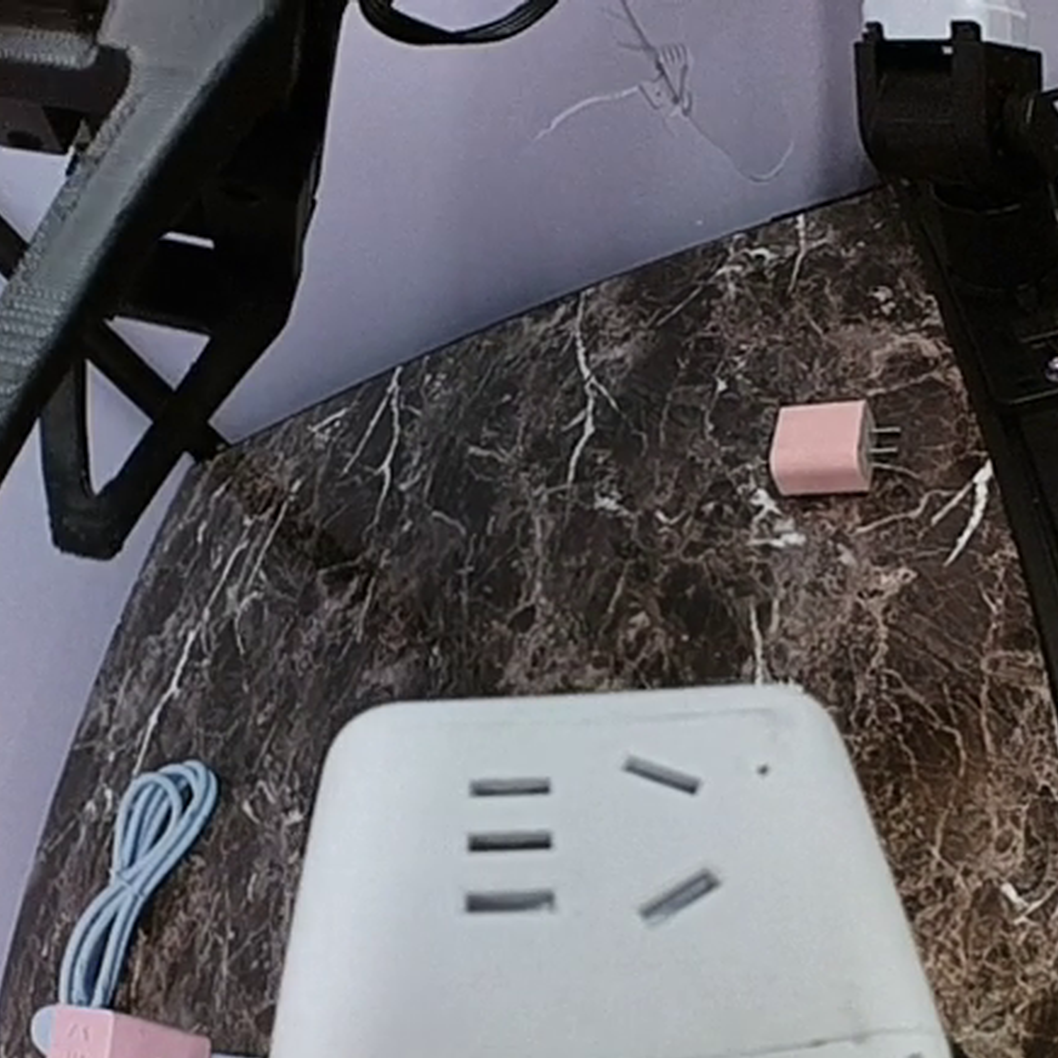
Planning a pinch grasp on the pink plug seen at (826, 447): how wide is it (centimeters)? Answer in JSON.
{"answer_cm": 4.3}

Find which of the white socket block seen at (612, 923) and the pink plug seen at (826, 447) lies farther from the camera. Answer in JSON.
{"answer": "pink plug"}

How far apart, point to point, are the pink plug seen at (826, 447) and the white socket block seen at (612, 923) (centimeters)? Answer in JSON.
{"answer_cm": 32.7}

